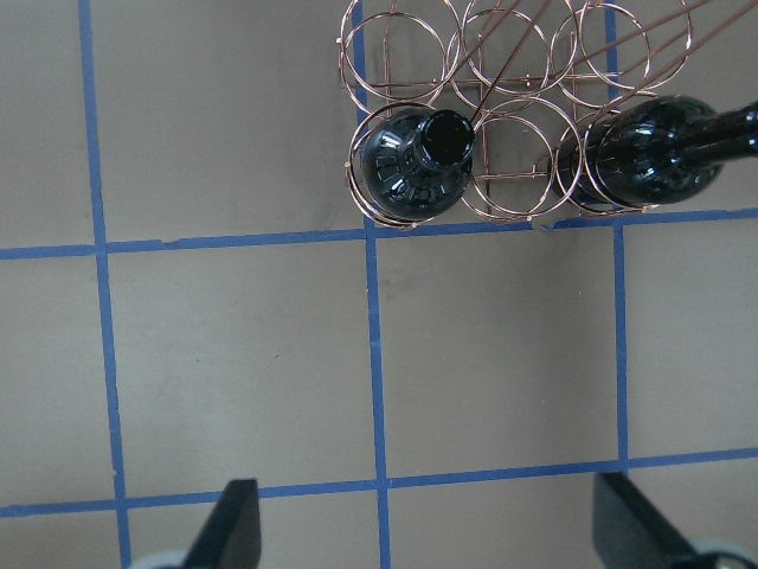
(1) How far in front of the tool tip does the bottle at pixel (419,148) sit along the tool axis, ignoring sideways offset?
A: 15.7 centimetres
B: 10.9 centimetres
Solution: B
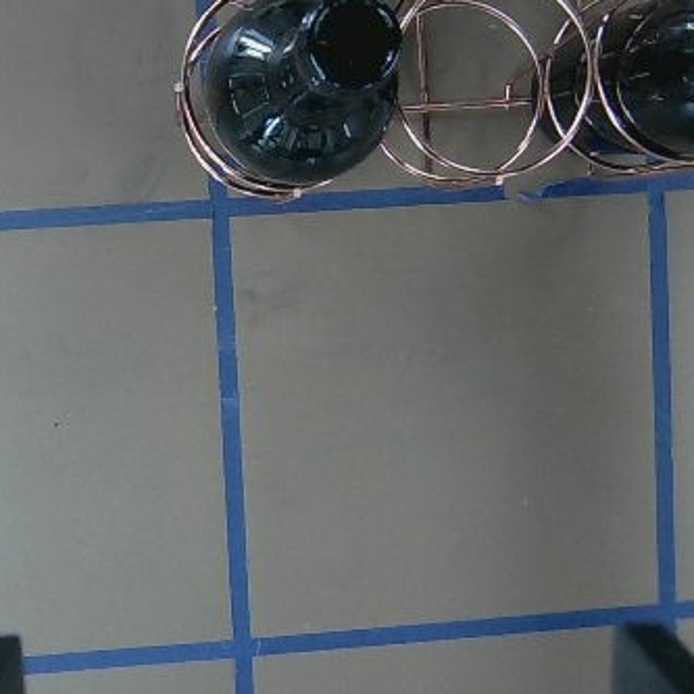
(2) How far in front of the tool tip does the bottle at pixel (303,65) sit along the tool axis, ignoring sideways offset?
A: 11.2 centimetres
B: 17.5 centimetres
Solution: A
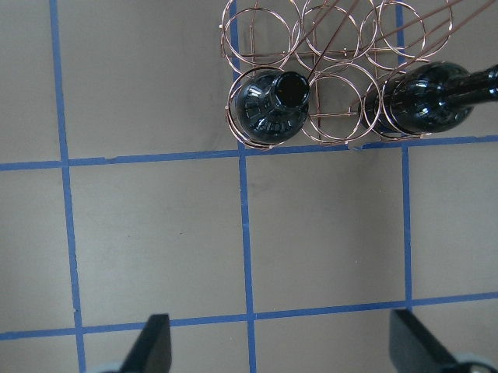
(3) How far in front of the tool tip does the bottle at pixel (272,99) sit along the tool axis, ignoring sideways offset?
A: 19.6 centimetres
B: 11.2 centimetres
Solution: B
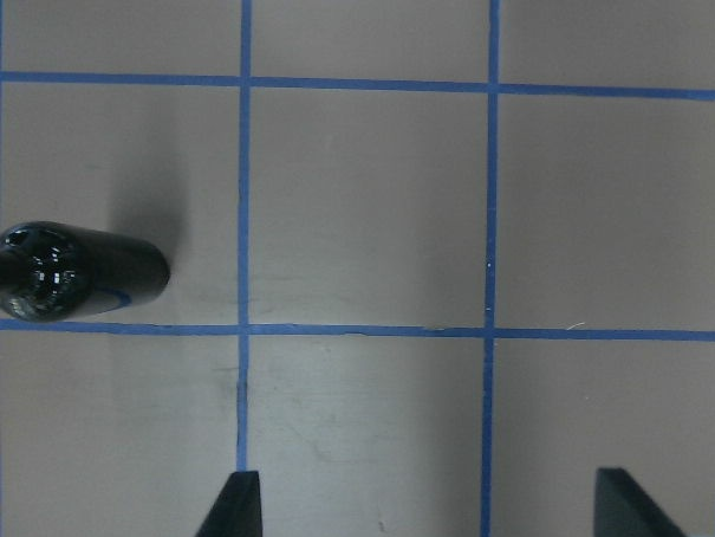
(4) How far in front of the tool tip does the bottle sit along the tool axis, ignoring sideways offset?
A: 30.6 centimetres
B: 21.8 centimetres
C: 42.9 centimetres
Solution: B
